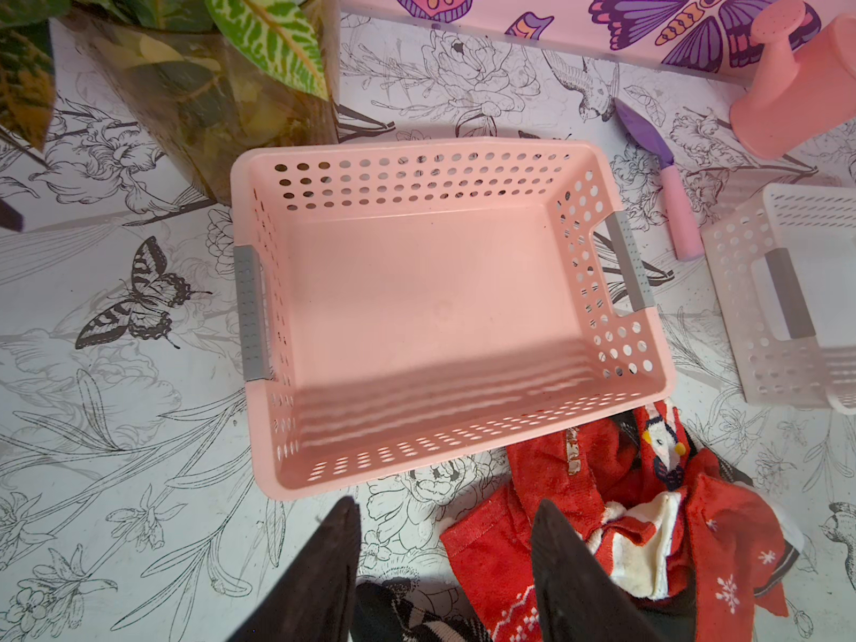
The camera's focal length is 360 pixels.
**Depth of the pink basket at (435,335) from the viewer (centimeters)? Just the number.**
32.0

**distance left right from fingers to the pink basket at (435,335) (centimeters)? Just the number. Count left as positive.**
+1.2

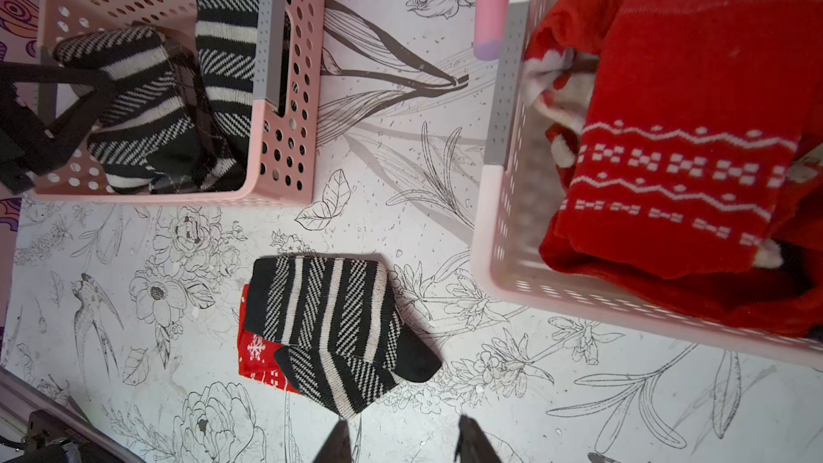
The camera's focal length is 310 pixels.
**Depth of the white basket at (499,230) from the viewer (centimeters)? Just the number.**
17.6

**distance left right from fingers to the white basket at (499,230) (centimeters)? Just the number. Count left as positive.**
-5.3

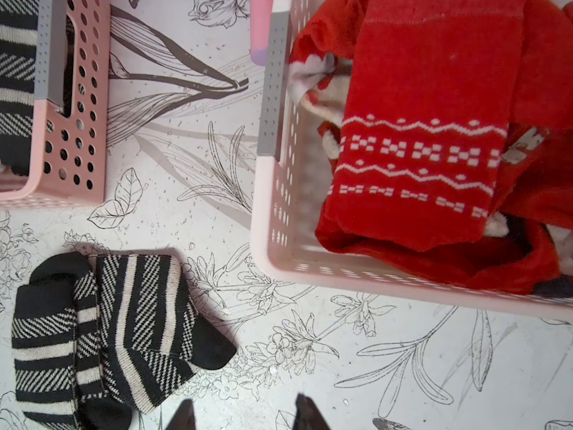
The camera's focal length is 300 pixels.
**Depth of the argyle sock at (5,26) from the viewer (centimeters)? Just the number.**
24.4

**distance left right from fingers to the argyle sock at (5,26) (centimeters)? Just the number. Use signs: + is left.**
+20.1

